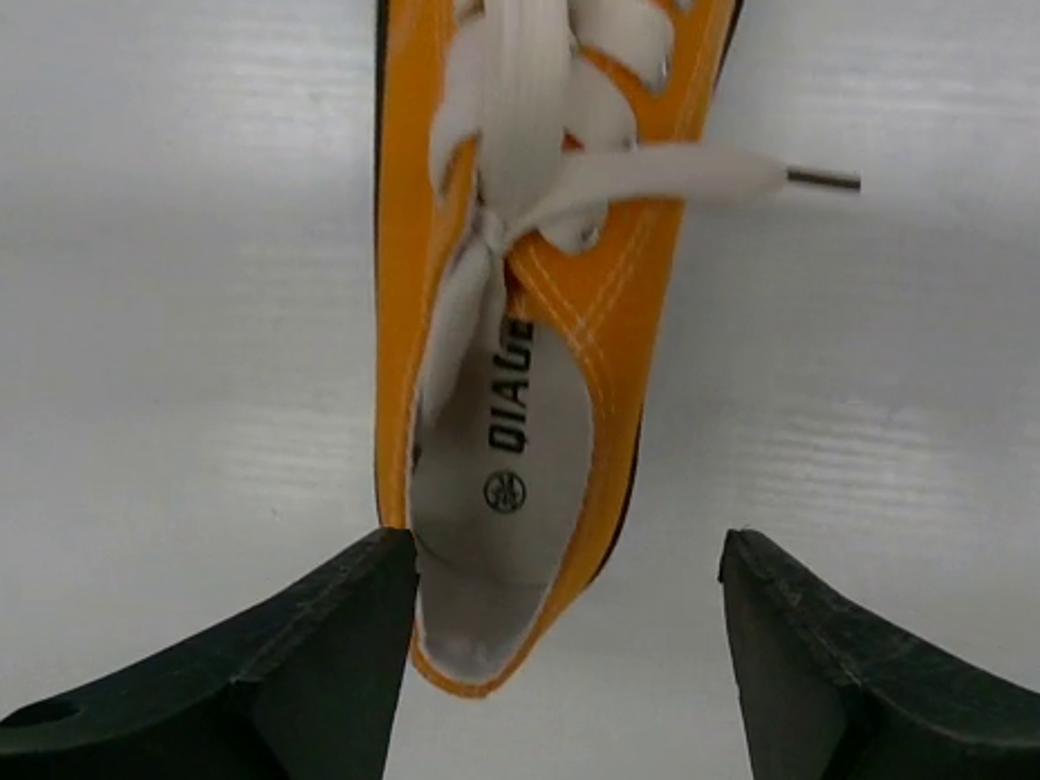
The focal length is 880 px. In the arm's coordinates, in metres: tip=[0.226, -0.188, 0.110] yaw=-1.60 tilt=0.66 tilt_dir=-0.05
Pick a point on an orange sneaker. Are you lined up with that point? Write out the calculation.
Orange sneaker: at (552, 30)
Where the gripper would land, going straight down: (570, 488)
Error right in the image ≈ -0.001 m
Error up in the image ≈ 0.084 m
Image right, in the arm's axes = (cos(yaw), sin(yaw)) = (cos(-1.60), sin(-1.60)) = (-0.029, -1.000)
Image up, in the arm's axes = (-sin(yaw), cos(yaw)) = (1.000, -0.029)
Move = error right * image right + error up * image up = -0.001 * (-0.029, -1.000) + 0.084 * (1.000, -0.029) = (0.084, -0.001) m
Target = tip + move = (0.226, -0.188) + (0.084, -0.001) = (0.310, -0.189) m
Length of the move = sqrt(0.084^2 + (-0.001)^2) = 0.084 m
Lined up (within 0.02 m)? 0.084 >= 0.02, so no
